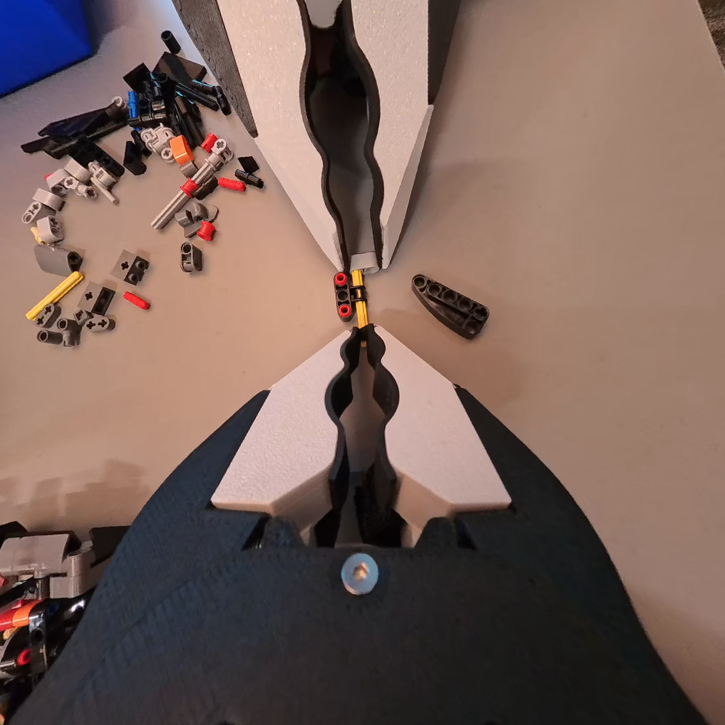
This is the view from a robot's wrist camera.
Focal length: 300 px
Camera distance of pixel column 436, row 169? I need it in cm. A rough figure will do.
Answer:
16 cm
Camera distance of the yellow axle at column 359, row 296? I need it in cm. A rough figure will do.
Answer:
15 cm
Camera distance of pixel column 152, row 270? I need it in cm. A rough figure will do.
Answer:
17 cm
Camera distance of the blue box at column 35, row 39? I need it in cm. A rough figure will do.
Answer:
18 cm
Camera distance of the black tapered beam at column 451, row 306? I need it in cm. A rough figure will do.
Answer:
14 cm
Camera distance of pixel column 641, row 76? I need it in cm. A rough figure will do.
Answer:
15 cm
